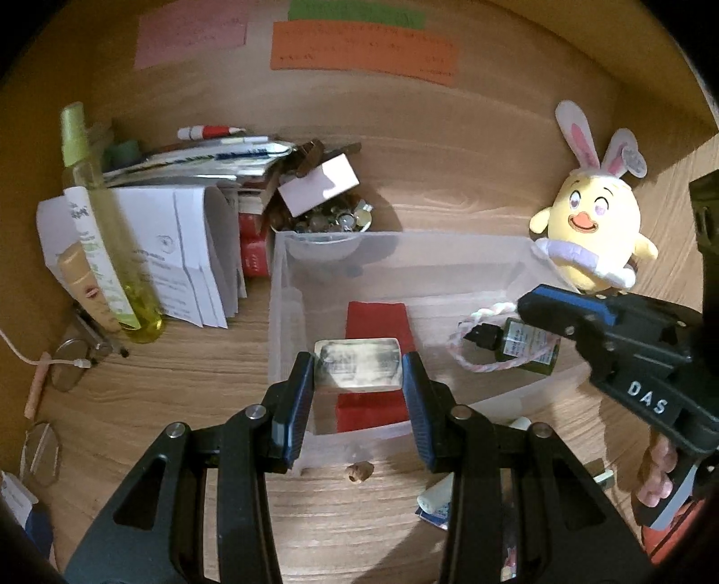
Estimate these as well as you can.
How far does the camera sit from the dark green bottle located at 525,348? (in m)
0.185 m
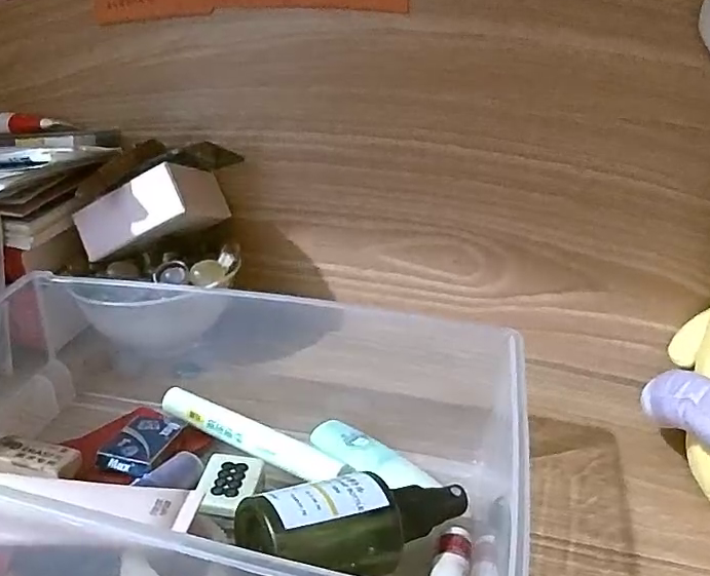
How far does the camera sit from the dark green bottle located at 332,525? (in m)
0.204 m
